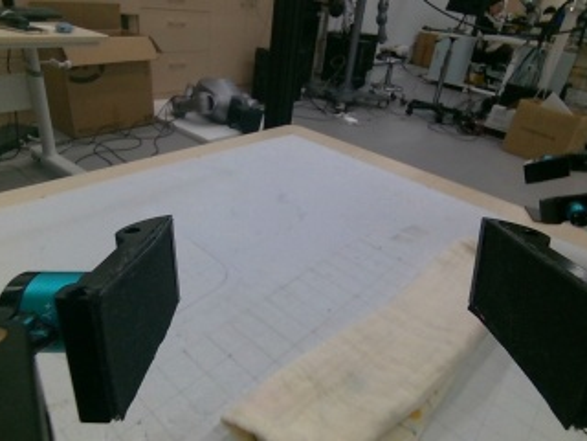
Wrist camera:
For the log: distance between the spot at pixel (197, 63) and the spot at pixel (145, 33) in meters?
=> Approximately 0.46 metres
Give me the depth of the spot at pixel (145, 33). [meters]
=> Approximately 2.62 metres
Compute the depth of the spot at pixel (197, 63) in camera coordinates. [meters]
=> Approximately 2.99 metres
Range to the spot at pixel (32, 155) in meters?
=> Approximately 1.92 metres
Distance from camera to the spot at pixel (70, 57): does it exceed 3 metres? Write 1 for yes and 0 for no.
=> 0
